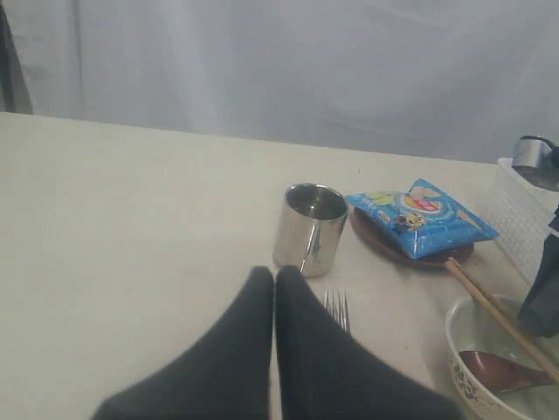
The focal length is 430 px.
| camera-to-brown plate distance | 508 mm |
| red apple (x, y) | red apple not found |
| the spot at (x=122, y=169) camera depth | 597 mm |
| camera-to-spot at (x=371, y=109) distance | 1122 mm |
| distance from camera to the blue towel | not visible |
| the cup at (x=307, y=229) distance from lens | 424 mm |
